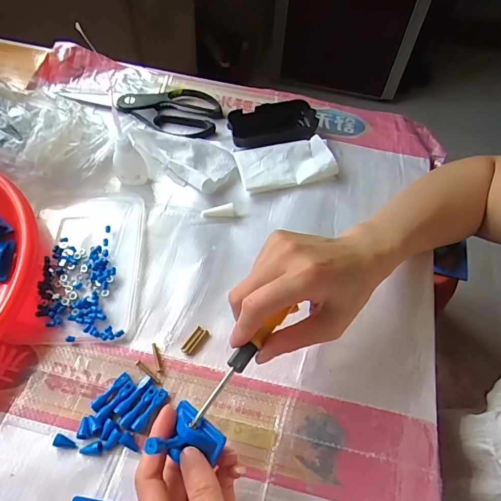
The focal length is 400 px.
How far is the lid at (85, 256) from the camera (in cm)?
39.8
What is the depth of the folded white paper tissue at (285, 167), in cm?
48.1
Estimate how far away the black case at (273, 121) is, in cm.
50.2
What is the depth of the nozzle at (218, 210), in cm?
43.7
